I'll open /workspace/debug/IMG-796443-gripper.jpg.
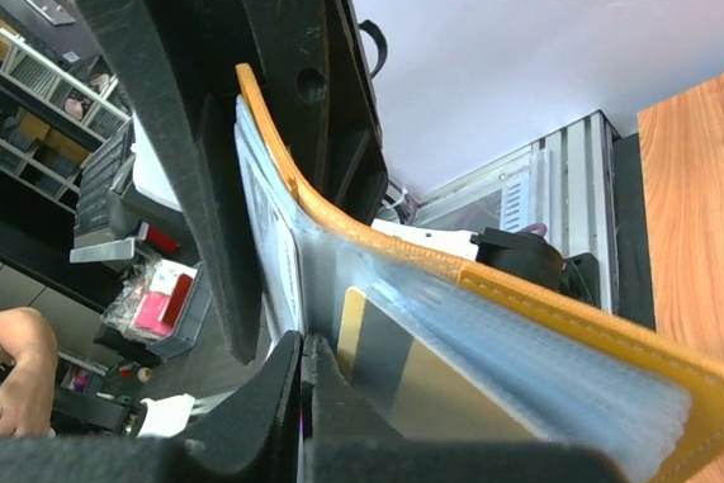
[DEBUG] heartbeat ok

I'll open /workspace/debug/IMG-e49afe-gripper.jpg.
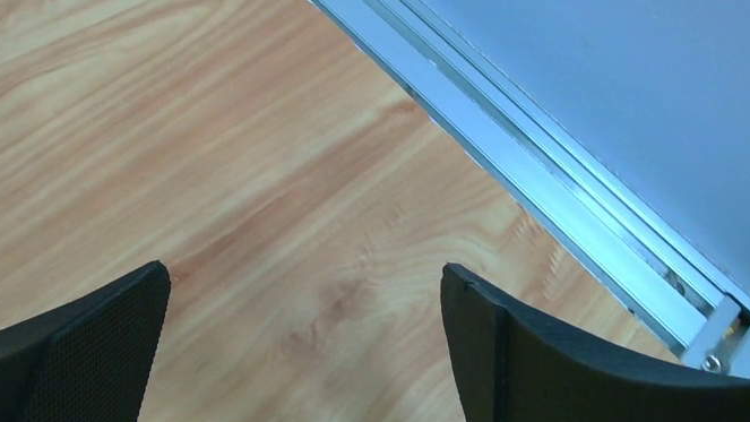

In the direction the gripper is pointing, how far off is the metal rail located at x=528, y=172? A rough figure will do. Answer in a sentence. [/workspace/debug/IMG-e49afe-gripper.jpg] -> Moving straight along its axis, the tool tip reaches the level of the metal rail located at x=528, y=172 after 12 centimetres.
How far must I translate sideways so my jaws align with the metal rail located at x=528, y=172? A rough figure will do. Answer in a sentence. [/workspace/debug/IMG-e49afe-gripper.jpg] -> The TCP must translate sideways to align with the metal rail located at x=528, y=172, by 12 centimetres to the right.
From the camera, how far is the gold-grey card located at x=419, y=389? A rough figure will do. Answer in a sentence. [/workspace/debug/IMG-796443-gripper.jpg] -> The z-distance from the camera to the gold-grey card located at x=419, y=389 is 12 centimetres.
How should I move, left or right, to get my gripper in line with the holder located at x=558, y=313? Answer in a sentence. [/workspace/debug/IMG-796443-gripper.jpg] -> To reach the holder located at x=558, y=313, the hand has to go right.
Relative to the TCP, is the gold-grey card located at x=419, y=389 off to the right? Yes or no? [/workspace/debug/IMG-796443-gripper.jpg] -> Yes.
